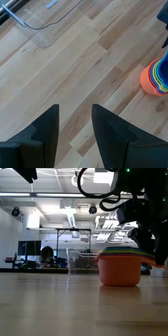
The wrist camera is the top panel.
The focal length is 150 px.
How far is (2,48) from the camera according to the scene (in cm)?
39.3

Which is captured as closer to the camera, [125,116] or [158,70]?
[158,70]

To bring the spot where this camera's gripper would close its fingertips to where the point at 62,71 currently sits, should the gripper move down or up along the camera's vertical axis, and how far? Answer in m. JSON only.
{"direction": "up", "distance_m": 0.053}

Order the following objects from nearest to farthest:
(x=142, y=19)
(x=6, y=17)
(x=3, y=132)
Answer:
1. (x=3, y=132)
2. (x=6, y=17)
3. (x=142, y=19)

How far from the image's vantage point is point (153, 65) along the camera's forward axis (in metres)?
0.36

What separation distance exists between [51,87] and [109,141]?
1.058 feet

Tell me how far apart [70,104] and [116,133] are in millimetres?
316

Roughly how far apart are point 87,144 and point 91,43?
267mm

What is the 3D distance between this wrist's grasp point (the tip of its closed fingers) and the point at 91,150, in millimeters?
287

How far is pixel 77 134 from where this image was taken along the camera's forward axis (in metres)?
0.37

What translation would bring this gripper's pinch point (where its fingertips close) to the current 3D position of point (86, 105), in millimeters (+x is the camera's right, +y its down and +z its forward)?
(10, 35, 276)

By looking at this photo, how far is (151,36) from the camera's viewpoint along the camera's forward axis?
455mm

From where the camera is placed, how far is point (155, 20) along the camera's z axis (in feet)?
1.54

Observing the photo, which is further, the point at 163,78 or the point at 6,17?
the point at 6,17

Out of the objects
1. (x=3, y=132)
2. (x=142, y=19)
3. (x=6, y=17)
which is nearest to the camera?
(x=3, y=132)

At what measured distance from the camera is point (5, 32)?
1.326ft

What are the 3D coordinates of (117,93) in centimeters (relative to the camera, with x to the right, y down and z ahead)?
(8.5, 2.3, 40.3)

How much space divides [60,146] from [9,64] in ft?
0.82

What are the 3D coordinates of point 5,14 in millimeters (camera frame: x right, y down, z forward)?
(-222, -198, 402)

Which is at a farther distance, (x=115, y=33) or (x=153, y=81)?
(x=115, y=33)

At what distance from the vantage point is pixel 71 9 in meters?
0.45

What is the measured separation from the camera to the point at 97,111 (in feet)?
0.31

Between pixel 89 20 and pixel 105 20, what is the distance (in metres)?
0.05

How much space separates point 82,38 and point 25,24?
0.17 meters

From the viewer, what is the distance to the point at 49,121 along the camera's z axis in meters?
0.07

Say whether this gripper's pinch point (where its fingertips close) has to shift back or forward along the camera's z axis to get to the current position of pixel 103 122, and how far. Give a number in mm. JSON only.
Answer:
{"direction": "back", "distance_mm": 25}

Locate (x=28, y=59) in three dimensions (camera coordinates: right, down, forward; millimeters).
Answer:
(-152, -67, 395)
